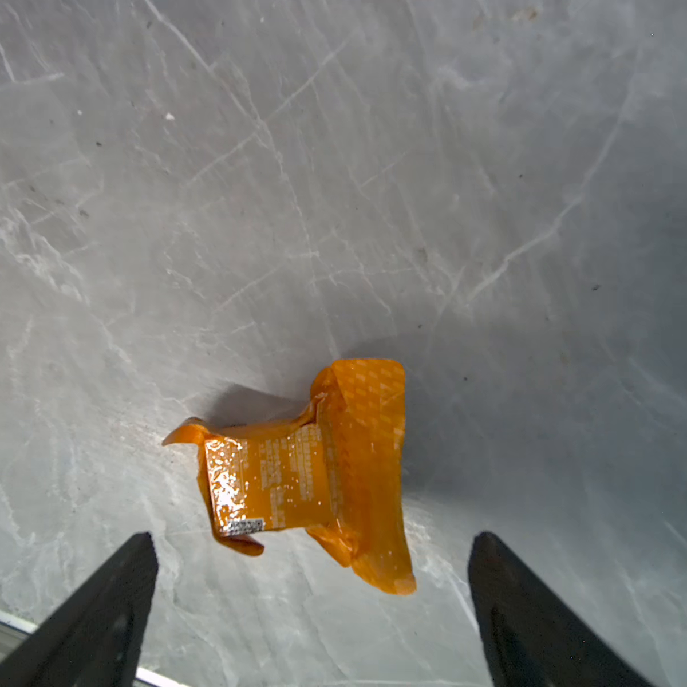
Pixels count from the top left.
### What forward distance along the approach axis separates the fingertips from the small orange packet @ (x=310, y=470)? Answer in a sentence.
Along the gripper's pointing direction, the small orange packet @ (x=310, y=470) lies ahead of the fingertips by 3 cm.

